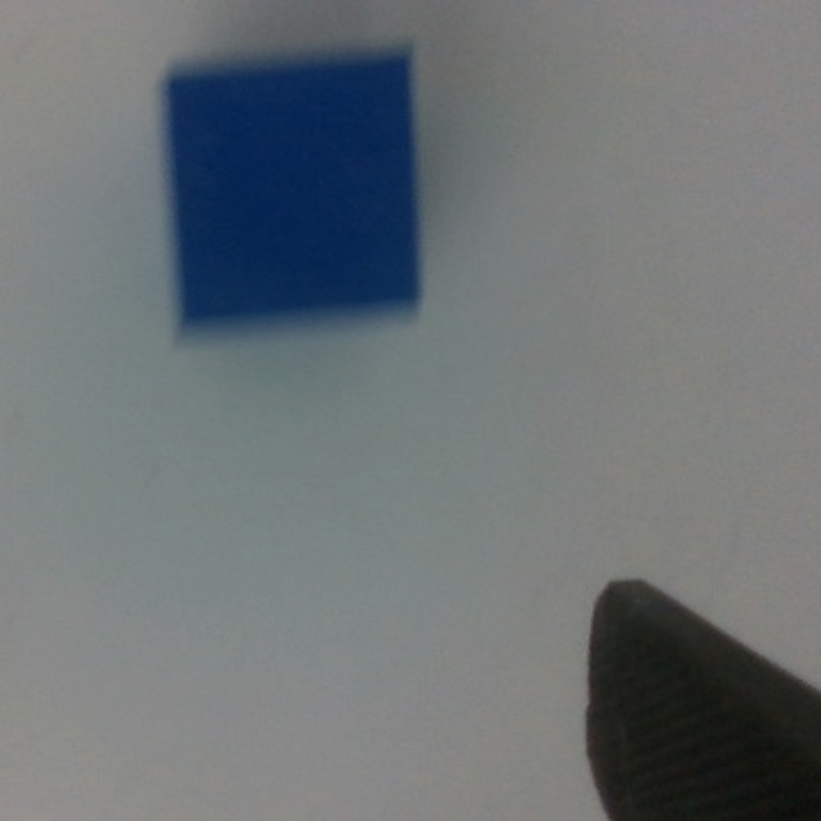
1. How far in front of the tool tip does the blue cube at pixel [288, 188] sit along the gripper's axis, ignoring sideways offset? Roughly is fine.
About 4 in.
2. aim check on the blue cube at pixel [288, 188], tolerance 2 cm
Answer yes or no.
No.
